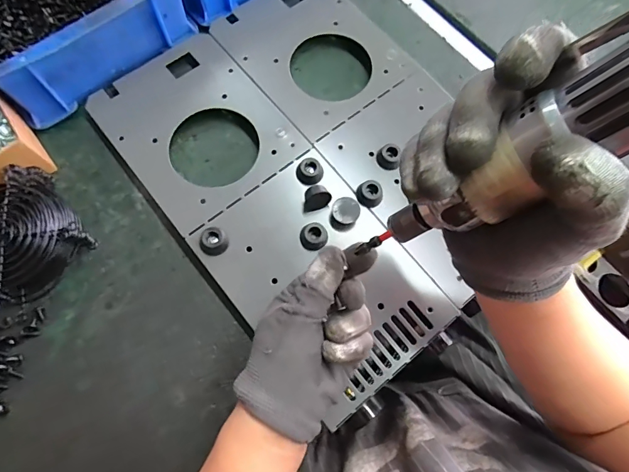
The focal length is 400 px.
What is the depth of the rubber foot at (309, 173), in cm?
37.5
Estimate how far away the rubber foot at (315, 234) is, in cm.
35.9
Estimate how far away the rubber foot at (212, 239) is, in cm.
35.2
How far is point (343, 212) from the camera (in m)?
0.352
